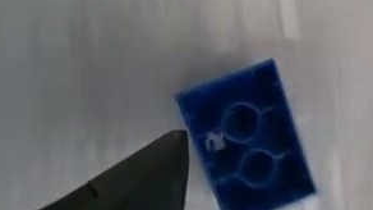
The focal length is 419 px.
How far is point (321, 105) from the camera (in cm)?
16.5
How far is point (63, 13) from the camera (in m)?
0.14
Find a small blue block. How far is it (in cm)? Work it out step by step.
Position in the image: (248, 144)
Endpoints: (201, 163), (294, 127)
Size in pixels = sqrt((294 - 201)^2 + (163 - 127)^2) = 100 px
Physical size ≈ 3.3 cm
Distance from the camera = focal length * physical size / size in pixels = 419 * 3.3 / 100 = 13.8 cm
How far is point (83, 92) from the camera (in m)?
0.14
